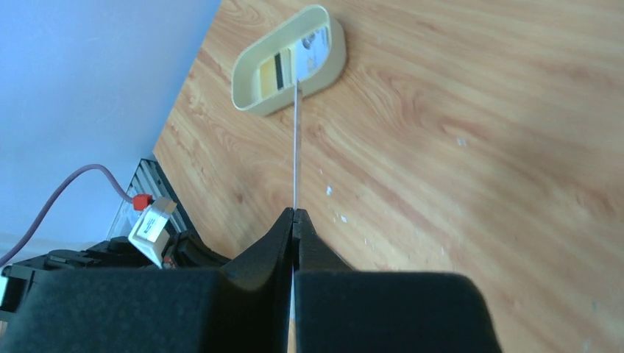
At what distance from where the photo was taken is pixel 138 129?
28.45 inches

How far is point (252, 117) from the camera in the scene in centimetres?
51.9

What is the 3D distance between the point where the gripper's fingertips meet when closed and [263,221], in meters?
0.320

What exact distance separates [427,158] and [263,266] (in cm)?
27.9

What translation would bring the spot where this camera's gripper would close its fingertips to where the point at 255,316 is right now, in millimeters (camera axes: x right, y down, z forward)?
(-2, 3, -99)

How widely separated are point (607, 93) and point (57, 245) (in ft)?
3.324

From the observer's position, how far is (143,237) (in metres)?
0.348

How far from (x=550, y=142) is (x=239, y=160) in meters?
0.409

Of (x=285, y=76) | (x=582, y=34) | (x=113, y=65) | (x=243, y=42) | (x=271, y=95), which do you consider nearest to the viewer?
(x=582, y=34)

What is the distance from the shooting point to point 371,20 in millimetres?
396

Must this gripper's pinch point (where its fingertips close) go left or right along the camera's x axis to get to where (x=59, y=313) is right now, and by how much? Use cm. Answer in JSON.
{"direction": "left", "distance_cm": 1.9}

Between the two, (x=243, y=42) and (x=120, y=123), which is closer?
(x=243, y=42)

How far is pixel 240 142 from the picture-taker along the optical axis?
0.526m

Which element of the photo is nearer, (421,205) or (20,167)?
(421,205)

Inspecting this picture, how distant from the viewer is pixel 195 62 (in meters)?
0.677

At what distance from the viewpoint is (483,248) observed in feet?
0.908

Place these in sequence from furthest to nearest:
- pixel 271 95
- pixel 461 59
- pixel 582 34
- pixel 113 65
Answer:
pixel 113 65 > pixel 271 95 > pixel 461 59 > pixel 582 34

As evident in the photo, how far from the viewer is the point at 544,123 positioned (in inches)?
10.34

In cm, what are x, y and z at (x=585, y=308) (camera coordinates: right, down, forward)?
(20.2, 9.8, 22.9)

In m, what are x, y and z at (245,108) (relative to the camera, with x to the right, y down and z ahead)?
(-0.093, -0.097, 0.461)

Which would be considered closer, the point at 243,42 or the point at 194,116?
the point at 243,42

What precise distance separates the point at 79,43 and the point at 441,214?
2.208 feet

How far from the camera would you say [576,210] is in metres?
0.241

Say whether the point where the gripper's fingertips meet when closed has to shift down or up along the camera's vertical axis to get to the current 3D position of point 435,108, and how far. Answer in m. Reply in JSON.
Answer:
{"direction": "up", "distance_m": 0.088}

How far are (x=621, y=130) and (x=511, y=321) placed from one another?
0.549 ft

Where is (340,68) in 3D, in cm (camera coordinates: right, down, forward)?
(4.0, -13.5, 40.0)

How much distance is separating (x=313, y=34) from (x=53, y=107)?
530 mm
